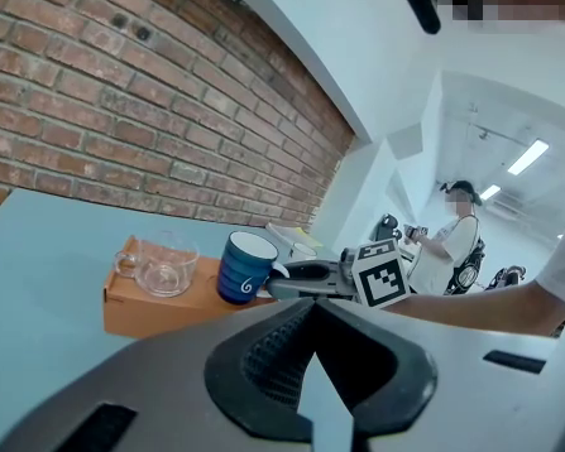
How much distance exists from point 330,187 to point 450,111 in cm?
276.9

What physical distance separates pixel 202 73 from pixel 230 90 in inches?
3.87

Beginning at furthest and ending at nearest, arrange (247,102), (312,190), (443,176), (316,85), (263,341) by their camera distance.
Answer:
(443,176) → (312,190) → (316,85) → (247,102) → (263,341)

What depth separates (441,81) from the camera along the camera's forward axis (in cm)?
80.5

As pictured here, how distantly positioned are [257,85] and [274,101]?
0.306 ft

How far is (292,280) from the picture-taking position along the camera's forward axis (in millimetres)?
273

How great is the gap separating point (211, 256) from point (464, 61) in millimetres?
1732

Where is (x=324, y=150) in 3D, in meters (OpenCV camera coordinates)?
(0.209, -0.387, 0.918)

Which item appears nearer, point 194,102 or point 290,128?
point 194,102

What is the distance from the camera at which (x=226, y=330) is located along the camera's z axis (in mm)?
74

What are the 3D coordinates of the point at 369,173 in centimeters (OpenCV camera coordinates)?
(48.4, -29.1, 96.9)

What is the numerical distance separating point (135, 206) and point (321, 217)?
0.907m

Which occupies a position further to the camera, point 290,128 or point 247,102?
point 290,128

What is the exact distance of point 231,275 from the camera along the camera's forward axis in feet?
0.830

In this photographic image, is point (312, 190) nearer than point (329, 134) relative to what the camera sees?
No

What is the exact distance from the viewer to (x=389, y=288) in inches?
8.32

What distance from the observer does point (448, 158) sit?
3.133m

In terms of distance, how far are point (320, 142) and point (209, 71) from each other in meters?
0.593

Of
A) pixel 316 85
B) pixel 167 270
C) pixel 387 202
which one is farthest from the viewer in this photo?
pixel 387 202

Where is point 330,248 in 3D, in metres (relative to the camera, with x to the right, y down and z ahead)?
(0.275, 0.131, 1.079)

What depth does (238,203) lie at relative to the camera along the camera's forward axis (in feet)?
2.431

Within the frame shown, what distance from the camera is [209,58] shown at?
1.351 feet

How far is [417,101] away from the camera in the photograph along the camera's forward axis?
78.2 cm
